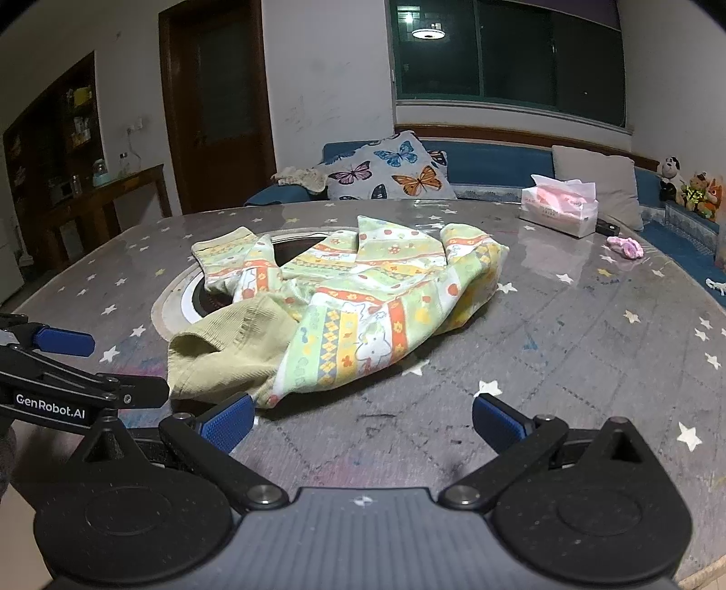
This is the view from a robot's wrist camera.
which one is more distant the spot at pixel (497, 403) or the spot at pixel (623, 472) Answer: the spot at pixel (497, 403)
The spot at pixel (128, 160) is how far from the spot at pixel (497, 403)? Answer: about 2.981 metres
how far the spot at pixel (483, 96) from the spot at pixel (549, 278) Answer: about 2.528 metres
Okay, the spot at pixel (473, 162) versus the spot at pixel (549, 278): which one's closer to the camera? Answer: the spot at pixel (549, 278)
please estimate depth for the spot at pixel (594, 353) Answer: about 0.227 metres
